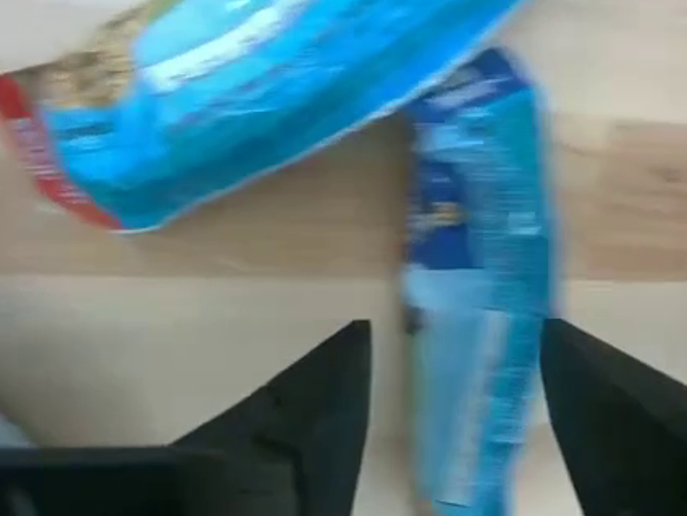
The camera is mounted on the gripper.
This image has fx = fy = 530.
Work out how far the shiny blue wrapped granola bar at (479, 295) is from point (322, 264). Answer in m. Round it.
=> Looks like 0.04 m.
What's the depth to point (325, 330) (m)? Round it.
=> Maybe 0.14 m.
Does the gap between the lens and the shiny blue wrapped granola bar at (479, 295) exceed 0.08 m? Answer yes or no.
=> yes
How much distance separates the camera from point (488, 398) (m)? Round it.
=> Looks like 0.11 m.
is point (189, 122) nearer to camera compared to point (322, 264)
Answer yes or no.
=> yes
